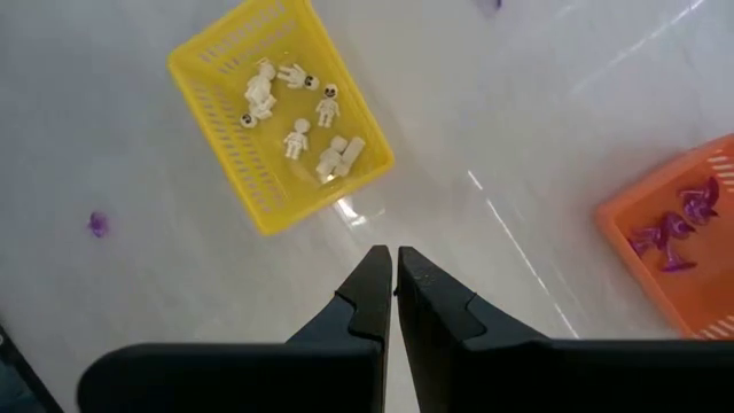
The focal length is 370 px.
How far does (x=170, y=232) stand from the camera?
1.115ft

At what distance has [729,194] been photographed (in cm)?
27.8

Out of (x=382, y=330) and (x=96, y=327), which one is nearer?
(x=382, y=330)

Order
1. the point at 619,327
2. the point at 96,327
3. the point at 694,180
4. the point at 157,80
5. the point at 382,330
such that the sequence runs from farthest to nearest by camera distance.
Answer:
the point at 96,327 > the point at 157,80 > the point at 619,327 > the point at 694,180 > the point at 382,330

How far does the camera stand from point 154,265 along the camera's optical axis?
345 mm

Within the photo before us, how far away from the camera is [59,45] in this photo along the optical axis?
33.5 cm

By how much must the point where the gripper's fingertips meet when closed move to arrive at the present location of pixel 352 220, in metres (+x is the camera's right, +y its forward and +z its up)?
(-0.022, 0.212, 0.005)

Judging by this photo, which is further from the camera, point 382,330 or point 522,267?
point 522,267

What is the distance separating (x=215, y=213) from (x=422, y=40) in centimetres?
23.2

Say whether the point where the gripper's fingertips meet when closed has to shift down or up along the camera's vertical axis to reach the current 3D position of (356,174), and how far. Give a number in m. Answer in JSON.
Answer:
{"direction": "up", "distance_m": 0.042}

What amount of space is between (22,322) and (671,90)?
0.617 meters

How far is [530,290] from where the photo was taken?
1.016 ft

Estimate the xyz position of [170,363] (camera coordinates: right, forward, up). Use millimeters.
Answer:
(-18, 34, -14)

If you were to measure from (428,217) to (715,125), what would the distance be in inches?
9.00

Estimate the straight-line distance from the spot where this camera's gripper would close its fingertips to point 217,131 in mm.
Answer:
220

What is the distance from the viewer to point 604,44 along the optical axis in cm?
28.6

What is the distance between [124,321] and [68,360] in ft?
0.251

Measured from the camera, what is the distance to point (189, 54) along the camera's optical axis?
10.60 inches

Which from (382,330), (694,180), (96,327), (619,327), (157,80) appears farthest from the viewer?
(96,327)

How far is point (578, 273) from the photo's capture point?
30.4 centimetres

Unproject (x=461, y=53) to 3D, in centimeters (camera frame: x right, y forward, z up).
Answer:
(7.7, 29.8, 12.2)

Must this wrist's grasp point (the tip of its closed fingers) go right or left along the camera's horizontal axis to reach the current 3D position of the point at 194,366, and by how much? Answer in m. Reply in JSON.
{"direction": "left", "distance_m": 0.026}

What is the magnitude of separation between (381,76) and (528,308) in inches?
9.00

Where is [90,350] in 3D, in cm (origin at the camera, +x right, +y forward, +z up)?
(-27.0, 36.1, -14.2)

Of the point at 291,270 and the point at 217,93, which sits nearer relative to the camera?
the point at 217,93

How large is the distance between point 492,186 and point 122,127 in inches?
13.04

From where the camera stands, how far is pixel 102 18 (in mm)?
329
